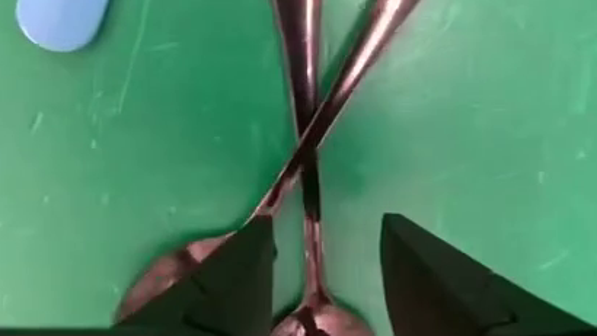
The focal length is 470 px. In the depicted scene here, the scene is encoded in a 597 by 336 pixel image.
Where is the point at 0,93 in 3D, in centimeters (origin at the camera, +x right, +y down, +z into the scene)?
(-7.4, -1.9, 11.4)

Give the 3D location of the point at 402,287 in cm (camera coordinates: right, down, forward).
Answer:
(2.0, 2.3, 9.1)

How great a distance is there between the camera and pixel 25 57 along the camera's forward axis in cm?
11.1

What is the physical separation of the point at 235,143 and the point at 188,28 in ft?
0.10

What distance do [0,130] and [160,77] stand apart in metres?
0.04

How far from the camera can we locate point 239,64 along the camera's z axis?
11.5cm

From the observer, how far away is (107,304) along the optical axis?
0.14m

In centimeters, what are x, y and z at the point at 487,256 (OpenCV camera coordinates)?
(5.6, 2.6, 14.3)

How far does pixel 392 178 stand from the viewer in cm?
13.1

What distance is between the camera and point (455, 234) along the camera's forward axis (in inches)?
5.49

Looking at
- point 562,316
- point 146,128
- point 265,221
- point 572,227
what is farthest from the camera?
point 572,227

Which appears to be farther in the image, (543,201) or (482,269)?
(543,201)

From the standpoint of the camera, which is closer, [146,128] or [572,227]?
[146,128]

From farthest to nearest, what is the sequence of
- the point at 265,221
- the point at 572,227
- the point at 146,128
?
1. the point at 572,227
2. the point at 146,128
3. the point at 265,221

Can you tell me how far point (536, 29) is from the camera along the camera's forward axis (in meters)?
0.12

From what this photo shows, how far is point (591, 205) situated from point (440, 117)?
5.5 centimetres

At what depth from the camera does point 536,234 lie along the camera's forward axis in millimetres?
142

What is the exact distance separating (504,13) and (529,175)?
4.6 cm

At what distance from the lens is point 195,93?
11.7 cm

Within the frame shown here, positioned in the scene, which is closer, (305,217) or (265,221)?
(265,221)

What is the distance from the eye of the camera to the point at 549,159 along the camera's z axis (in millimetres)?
134

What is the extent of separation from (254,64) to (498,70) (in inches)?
2.50

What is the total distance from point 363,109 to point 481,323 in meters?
0.07
